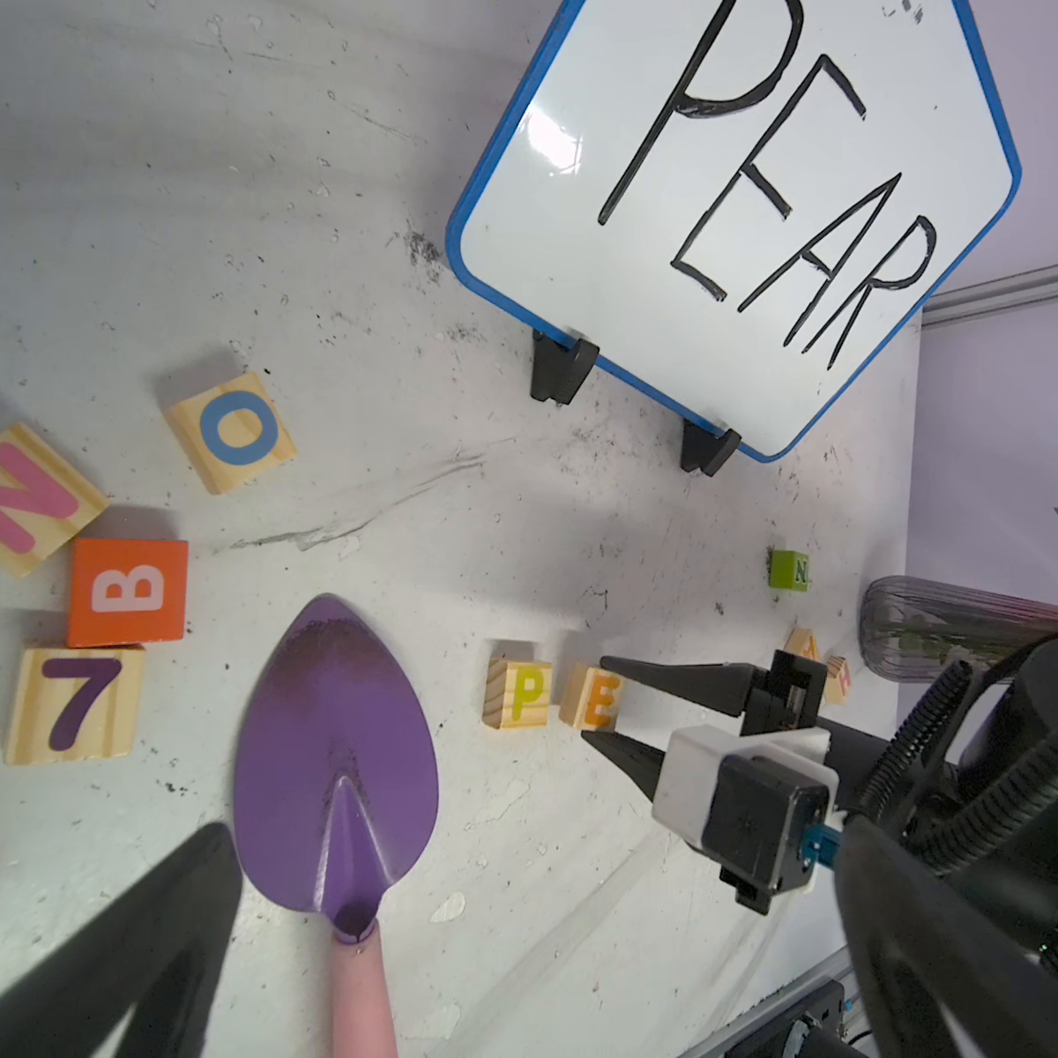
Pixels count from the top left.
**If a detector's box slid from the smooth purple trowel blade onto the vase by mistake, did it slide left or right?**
right

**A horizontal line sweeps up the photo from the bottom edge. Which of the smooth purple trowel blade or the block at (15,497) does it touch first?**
the smooth purple trowel blade

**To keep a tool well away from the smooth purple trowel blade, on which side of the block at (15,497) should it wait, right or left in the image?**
left

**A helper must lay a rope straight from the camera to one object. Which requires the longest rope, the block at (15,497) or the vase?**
the vase

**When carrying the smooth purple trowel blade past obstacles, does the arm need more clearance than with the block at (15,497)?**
yes

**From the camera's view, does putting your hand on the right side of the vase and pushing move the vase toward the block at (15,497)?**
yes

